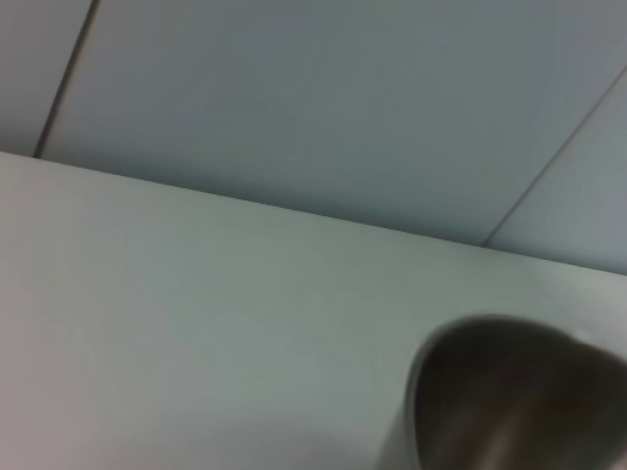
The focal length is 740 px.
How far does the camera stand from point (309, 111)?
1.538 feet

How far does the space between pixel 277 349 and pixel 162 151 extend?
0.486 feet

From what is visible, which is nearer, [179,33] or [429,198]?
[179,33]

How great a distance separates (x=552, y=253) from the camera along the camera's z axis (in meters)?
0.706

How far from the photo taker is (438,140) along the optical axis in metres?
0.538

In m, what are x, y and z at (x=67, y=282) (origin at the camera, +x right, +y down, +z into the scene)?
(-0.111, 0.021, 0.331)

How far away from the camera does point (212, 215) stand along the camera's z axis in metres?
0.446

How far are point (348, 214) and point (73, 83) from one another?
22.9 cm

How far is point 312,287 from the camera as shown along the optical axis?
1.438ft

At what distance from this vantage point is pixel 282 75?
1.453 ft

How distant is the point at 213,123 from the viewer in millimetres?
445

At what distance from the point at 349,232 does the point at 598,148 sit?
244 millimetres

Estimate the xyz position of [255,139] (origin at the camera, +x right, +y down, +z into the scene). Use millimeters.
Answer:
(-36, -61, 466)

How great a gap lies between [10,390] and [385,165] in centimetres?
32.8

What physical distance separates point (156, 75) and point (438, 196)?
0.257 meters

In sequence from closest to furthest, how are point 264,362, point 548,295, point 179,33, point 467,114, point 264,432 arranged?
point 264,432 → point 264,362 → point 179,33 → point 467,114 → point 548,295

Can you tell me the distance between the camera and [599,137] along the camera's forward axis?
61.9cm

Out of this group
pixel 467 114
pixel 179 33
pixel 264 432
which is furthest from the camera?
pixel 467 114

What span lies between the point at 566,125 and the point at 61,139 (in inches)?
15.10

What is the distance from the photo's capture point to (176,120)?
1.422 ft

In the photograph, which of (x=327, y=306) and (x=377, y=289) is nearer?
(x=327, y=306)

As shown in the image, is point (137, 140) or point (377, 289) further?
point (377, 289)

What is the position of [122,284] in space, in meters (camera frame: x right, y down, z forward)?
(-0.091, 0.024, 0.349)
